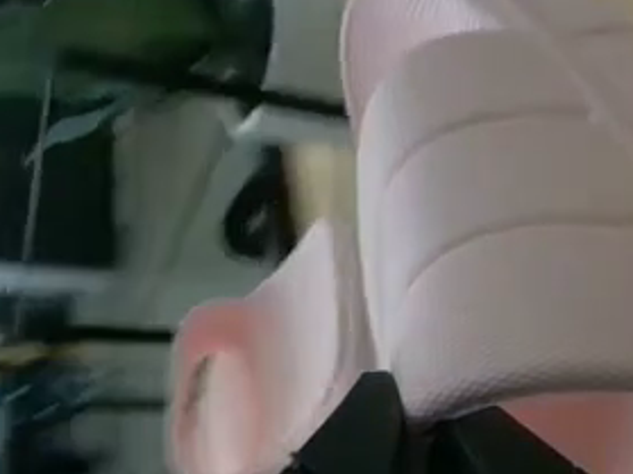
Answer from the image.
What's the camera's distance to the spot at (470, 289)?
Close to 9.7 centimeters.
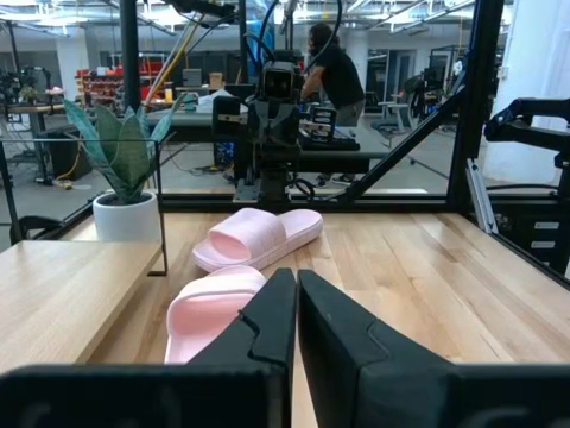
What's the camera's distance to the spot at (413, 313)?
Close to 45.2 centimeters.
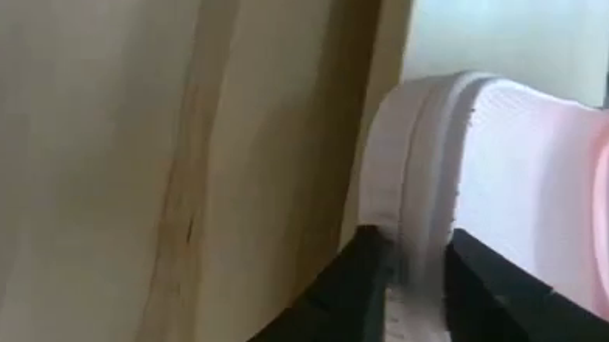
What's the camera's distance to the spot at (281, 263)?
Close to 18.1 centimeters.
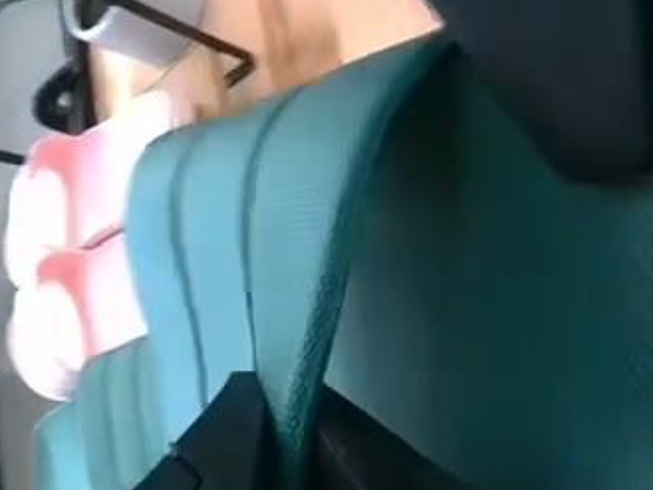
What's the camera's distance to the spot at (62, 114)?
Close to 61.2 centimeters.
